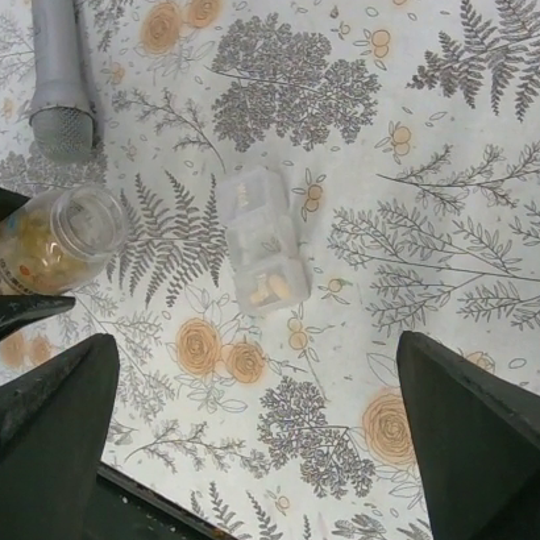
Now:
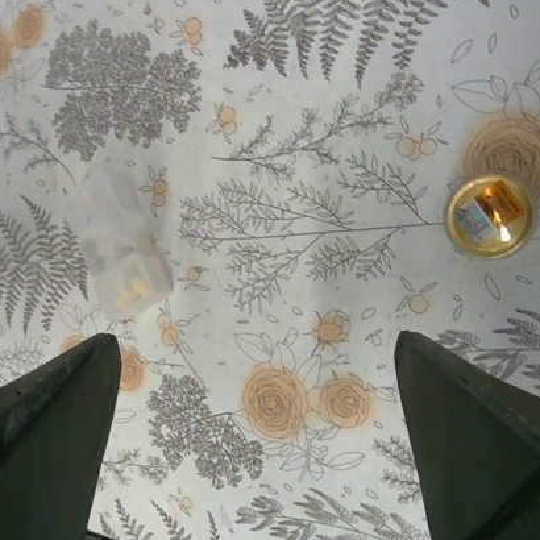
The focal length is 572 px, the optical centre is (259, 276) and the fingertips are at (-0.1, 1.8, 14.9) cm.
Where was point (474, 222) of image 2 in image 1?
out of view
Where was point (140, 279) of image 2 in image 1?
[280, 280]
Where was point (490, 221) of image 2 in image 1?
out of view
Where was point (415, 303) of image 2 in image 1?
out of view
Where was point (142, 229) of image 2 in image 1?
[290, 232]
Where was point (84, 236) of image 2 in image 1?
[228, 226]
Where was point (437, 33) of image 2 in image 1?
out of view
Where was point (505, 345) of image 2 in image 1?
out of view
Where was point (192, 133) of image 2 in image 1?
[360, 146]
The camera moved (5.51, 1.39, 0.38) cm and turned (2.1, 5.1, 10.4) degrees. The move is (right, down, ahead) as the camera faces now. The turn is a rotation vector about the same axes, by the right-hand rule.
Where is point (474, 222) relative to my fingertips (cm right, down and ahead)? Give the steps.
Same point in image 1: out of view, so can't triangulate
Depth ≈ 25.0 cm
Right of the camera = (x − centre x) × depth / focal length = (474 − 259) × 25.0 / 572 = 9.4 cm
Down from the camera = (y − centre y) × depth / focal length = (222 − 276) × 25.0 / 572 = -2.4 cm
From the fingertips = (right, down, depth) − fingertips = (9.4, -2.4, 25.0) − (-0.1, 1.8, 14.9) = (9.5, -4.2, 10.1) cm
Is that point where the fingertips would close? no
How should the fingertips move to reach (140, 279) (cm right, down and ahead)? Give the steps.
Same point in image 1: (280, 280)
Lens distortion: small
Without the rotation = (280, 280) rotated by (-2.1, -5.1, -10.4) degrees = (232, 302)
Parallax in x = 232 − 140 = 92 px
Pixels from centre = 232 − 259 = -27 px
Depth = (focal length × move right − pixels from centre × move ahead) / parallax = (572 × 5.51 − (-27) × 0.38) / 92 = (3151.72 − (-10.26)) / 92 = 3161.98 / 92 = 34.4 cm
Right of the camera = (x − centre x) × depth / focal length = (140 − 259) × 34.4 / 572 = -7.2 cm
Down from the camera = (y − centre y) × depth / focal length = (279 − 276) × 34.4 / 572 = 0.2 cm
From the fingertips = (right, down, depth) − fingertips = (-7.2, 0.2, 34.4) − (-0.1, 1.8, 14.9) = (-7.1, -1.6, 19.5) cm
Is that point where the fingertips would close? no
